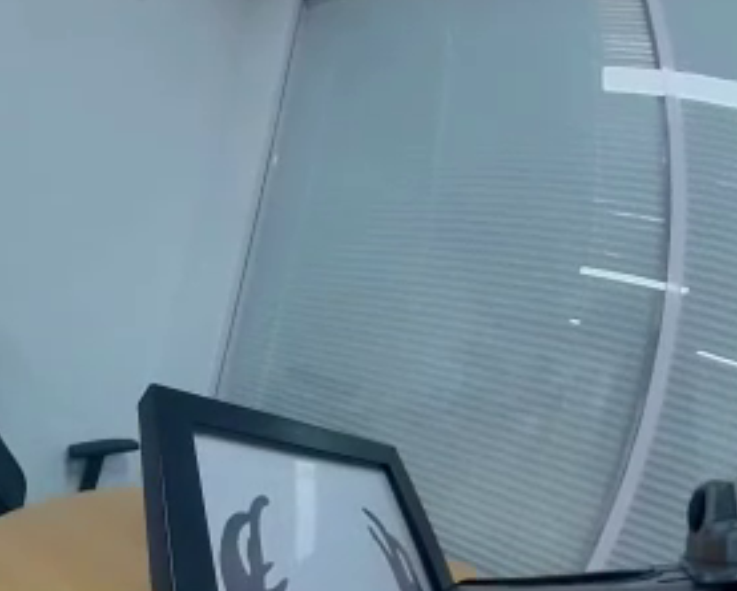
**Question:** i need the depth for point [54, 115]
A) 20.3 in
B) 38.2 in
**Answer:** B)

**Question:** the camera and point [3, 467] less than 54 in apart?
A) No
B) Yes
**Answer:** B)

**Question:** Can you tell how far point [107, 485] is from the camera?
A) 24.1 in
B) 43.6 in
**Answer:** B)

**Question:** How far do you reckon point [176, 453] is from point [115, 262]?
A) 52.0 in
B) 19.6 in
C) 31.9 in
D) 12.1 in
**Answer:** A)

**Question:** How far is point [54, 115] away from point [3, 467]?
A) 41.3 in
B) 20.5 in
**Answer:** A)

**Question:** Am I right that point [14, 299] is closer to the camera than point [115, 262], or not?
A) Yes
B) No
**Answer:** A)

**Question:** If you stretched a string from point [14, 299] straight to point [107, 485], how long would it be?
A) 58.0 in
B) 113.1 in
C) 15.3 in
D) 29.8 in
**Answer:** D)

